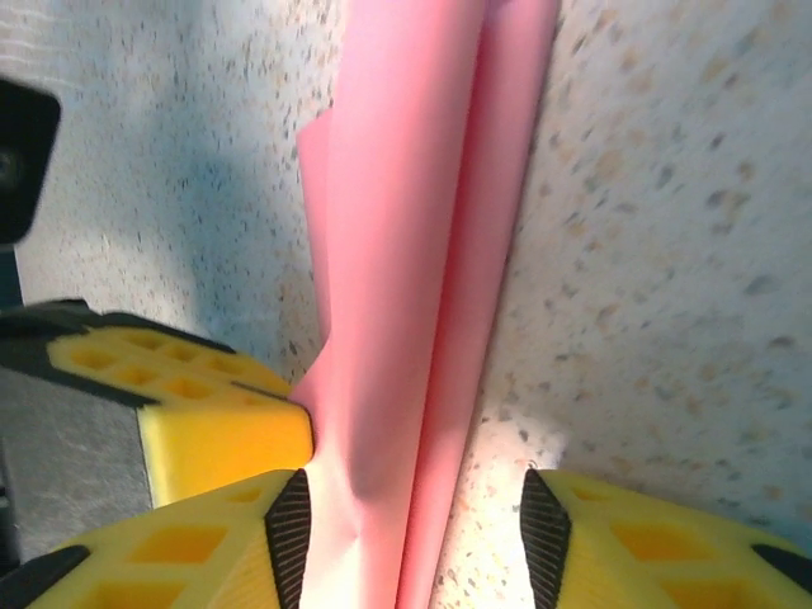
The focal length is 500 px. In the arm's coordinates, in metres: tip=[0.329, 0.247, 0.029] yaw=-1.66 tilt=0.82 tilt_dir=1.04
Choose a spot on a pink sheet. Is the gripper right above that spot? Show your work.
Pink sheet: at (412, 178)
Going straight down, the gripper lands at: (481, 459)
Offset right in the picture ≈ -0.003 m
Offset up in the picture ≈ 0.058 m
Picture right, in the arm's axes = (cos(yaw), sin(yaw)) = (cos(-1.66), sin(-1.66)) = (-0.089, -0.996)
Picture up, in the arm's axes = (-sin(yaw), cos(yaw)) = (0.996, -0.089)
Move = offset right · picture right + offset up · picture up = -0.003 · (-0.089, -0.996) + 0.058 · (0.996, -0.089) = (0.058, -0.002) m
Target = tip + move = (0.329, 0.247) + (0.058, -0.002) = (0.387, 0.245) m
Length of the move = √(0.058² + (-0.002)²) = 0.058 m
Lined up (within 0.02 m)? 0.058 ≥ 0.02, so no
